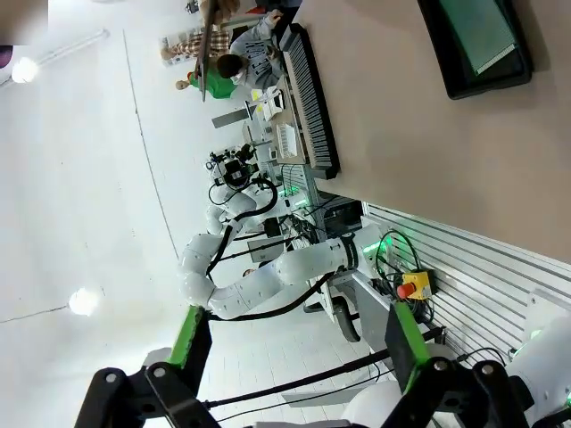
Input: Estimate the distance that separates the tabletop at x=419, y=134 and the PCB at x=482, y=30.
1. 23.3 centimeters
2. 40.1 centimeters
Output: 1
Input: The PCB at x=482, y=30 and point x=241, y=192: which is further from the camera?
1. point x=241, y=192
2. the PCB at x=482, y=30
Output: 1
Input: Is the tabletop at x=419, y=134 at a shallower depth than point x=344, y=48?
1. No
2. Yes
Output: 2
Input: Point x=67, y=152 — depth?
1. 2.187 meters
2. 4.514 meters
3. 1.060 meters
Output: 2
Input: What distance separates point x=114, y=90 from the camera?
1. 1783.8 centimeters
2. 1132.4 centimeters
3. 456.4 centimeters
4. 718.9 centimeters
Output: 3
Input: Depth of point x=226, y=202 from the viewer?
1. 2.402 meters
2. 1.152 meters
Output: 2
